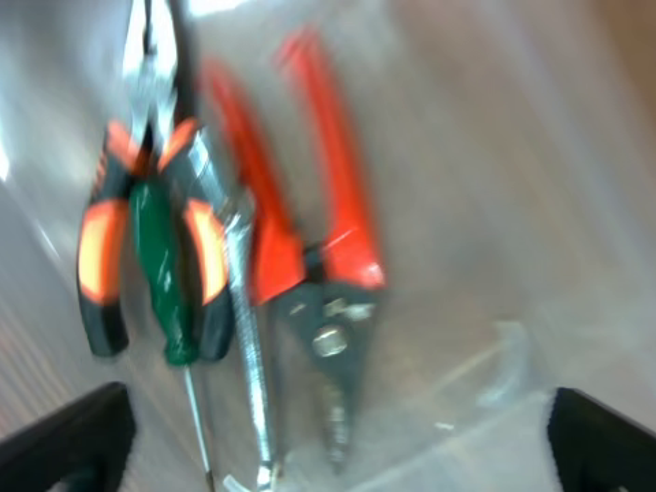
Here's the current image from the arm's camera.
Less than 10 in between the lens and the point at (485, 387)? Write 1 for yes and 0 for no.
1
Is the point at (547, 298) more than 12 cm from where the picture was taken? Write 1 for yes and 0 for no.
1
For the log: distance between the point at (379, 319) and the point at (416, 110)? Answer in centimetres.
8.9 cm.
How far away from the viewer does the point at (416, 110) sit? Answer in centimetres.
18.1 cm.
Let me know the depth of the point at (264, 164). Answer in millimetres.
180 mm.
